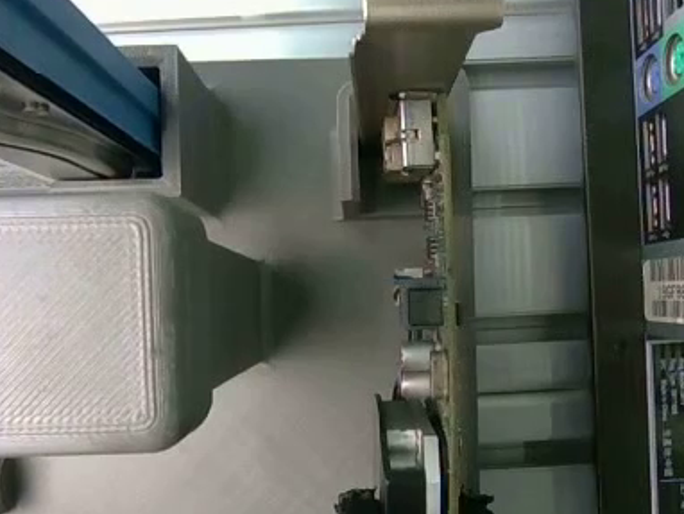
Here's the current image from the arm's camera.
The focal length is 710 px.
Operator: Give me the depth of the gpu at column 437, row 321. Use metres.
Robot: 0.149 metres
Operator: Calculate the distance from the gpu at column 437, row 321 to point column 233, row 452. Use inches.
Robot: 3.8 inches
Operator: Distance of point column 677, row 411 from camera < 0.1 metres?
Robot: No
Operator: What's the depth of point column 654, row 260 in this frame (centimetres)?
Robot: 19.1 centimetres
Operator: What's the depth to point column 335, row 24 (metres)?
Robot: 0.225 metres
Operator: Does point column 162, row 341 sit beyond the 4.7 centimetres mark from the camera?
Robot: Yes
